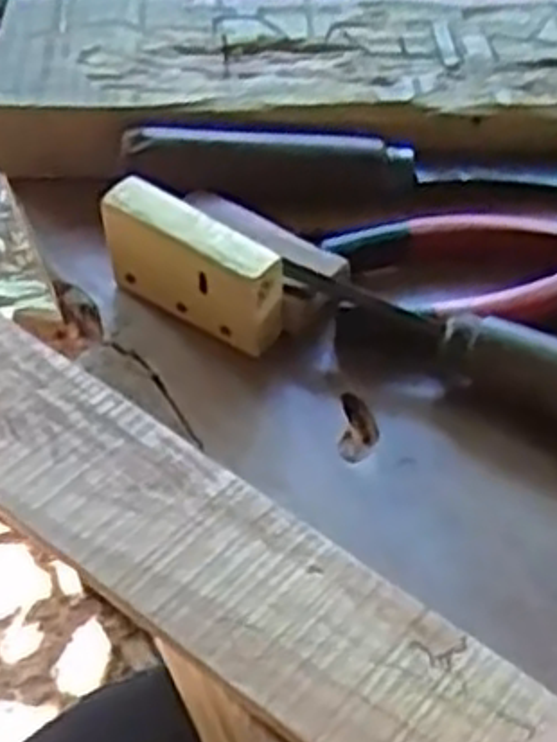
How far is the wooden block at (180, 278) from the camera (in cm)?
45.0
